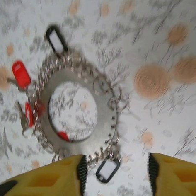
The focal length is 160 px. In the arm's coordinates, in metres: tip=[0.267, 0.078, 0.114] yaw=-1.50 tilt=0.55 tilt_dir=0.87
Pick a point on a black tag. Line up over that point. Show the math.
Black tag: at (107, 170)
Going straight down, the gripper lands at: (152, 123)
Offset right in the image: about -0.060 m
Offset up in the image: about -0.068 m
Image right, in the arm's axes = (cos(yaw), sin(yaw)) = (cos(-1.50), sin(-1.50)) = (0.071, -0.997)
Image up, in the arm's axes = (-sin(yaw), cos(yaw)) = (0.997, 0.071)
Move = offset right * image right + offset up * image up = -0.060 * (0.071, -0.997) + (-0.068) * (0.997, 0.071) = (-0.072, 0.055) m
Goal = tip + move = (0.267, 0.078) + (-0.072, 0.055) = (0.195, 0.133) m
Distance to move = sqrt((-0.072)^2 + 0.055^2) = 0.091 m
Already lined up (within 0.02 m)? 0.091 >= 0.02, so no
